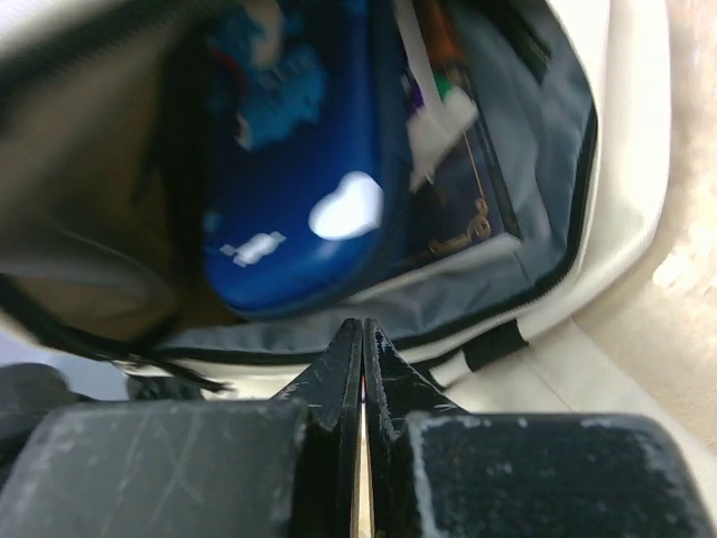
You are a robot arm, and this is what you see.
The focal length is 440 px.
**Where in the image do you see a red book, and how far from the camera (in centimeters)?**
The camera can't see the red book from here.

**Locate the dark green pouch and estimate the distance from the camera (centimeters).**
The camera can't see the dark green pouch from here.

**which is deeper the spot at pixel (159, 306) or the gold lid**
The camera can't see the gold lid from here.

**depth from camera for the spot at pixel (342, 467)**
About 5.3 cm

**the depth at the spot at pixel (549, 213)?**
About 18.9 cm

